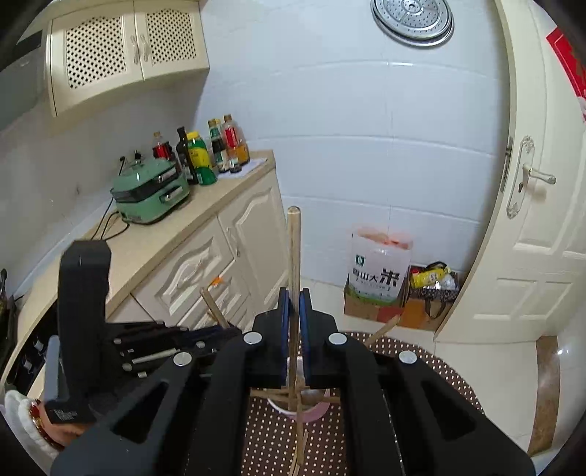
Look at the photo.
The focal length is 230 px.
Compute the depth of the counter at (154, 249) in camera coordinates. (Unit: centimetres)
56 centimetres
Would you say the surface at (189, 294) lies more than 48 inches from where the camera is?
No
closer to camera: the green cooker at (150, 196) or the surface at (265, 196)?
The green cooker at (150, 196)
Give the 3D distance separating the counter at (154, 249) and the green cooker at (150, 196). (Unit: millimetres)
196 millimetres
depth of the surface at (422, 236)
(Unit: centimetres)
87 centimetres
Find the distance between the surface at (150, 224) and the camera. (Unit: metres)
0.69 metres
